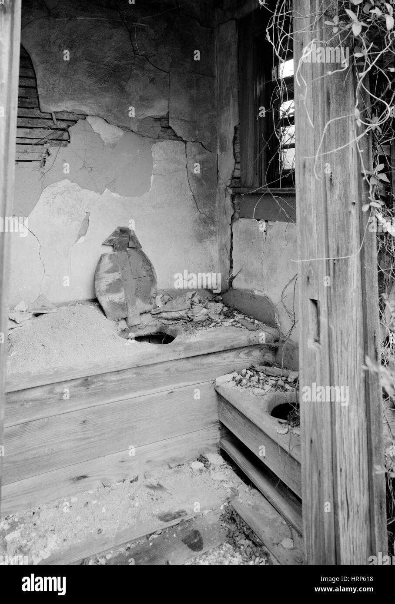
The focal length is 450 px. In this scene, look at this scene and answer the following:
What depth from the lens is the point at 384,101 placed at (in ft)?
5.25

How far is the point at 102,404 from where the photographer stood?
2.65 m

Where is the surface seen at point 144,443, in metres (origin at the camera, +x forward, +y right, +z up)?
(2.79, -0.33, -0.88)

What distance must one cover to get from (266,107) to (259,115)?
8cm

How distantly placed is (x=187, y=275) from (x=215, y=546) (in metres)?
2.26

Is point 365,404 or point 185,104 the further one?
point 185,104

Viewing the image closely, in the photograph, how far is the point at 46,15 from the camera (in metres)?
3.23

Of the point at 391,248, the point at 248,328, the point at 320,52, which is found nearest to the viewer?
the point at 320,52

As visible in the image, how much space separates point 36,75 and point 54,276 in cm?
145

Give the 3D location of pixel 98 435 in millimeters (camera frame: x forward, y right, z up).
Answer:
(2648, -587, -793)

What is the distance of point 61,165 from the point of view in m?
3.37

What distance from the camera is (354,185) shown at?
1.57m

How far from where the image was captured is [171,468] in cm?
288

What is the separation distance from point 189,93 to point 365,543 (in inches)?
138

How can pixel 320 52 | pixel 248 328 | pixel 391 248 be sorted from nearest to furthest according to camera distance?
pixel 320 52, pixel 391 248, pixel 248 328

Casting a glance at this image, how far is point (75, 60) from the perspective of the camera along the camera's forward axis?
11.0ft

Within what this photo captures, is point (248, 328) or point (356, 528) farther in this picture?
point (248, 328)

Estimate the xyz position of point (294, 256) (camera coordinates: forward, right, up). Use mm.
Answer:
(3039, 661, 309)

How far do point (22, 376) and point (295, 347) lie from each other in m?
1.75

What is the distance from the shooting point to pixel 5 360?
1272 mm

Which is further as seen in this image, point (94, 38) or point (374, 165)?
point (94, 38)

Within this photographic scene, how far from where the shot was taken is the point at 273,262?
3283 mm

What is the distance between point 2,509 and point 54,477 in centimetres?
29
